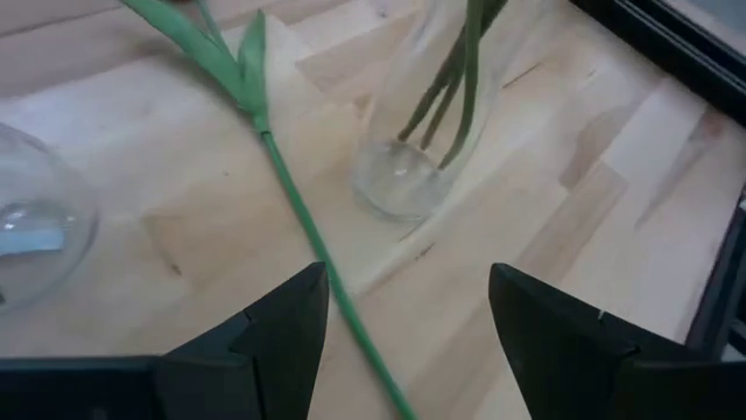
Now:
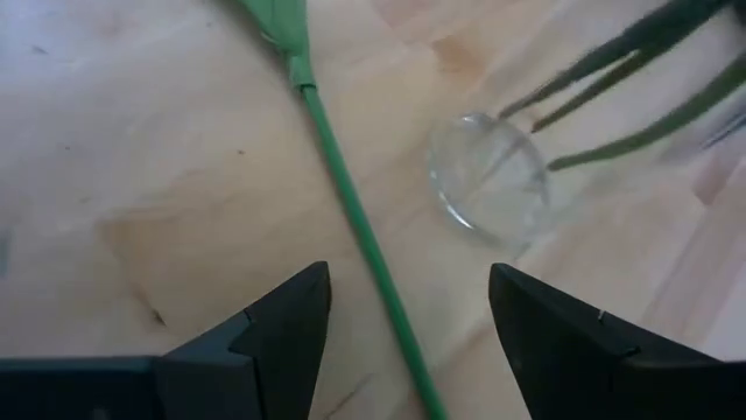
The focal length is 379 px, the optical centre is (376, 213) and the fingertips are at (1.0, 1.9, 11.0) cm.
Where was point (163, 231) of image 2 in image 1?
[180, 222]
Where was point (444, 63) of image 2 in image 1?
[361, 111]
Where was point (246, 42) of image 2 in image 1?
[227, 109]
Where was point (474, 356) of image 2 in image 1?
[386, 288]
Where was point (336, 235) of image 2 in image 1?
[287, 221]
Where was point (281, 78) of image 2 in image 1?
[249, 128]
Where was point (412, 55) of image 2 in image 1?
[338, 108]
